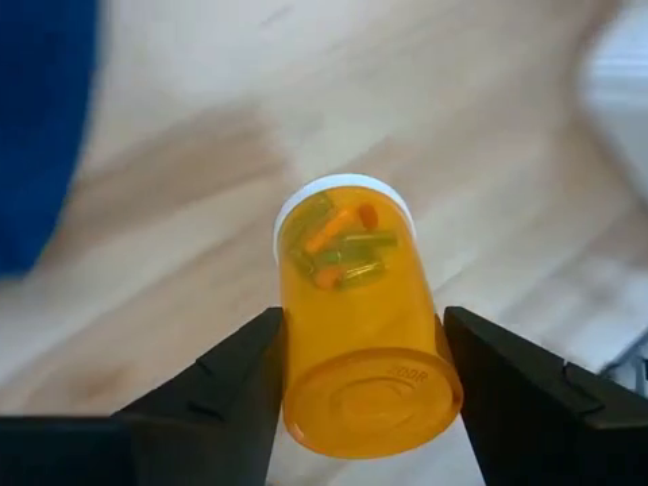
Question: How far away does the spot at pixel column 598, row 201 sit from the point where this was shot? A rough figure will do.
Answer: 0.27 m.

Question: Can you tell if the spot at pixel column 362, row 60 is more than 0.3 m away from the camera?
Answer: Nope.

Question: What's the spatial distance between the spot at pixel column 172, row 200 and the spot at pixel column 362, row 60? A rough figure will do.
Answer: 0.09 m.

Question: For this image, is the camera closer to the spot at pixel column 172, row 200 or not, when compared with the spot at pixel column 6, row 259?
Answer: Nope.

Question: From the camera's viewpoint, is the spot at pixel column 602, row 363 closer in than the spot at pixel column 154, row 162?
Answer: Nope.

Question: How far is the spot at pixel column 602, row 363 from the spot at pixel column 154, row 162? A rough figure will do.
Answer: 0.36 m.

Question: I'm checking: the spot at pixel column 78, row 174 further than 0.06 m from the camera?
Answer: Yep.

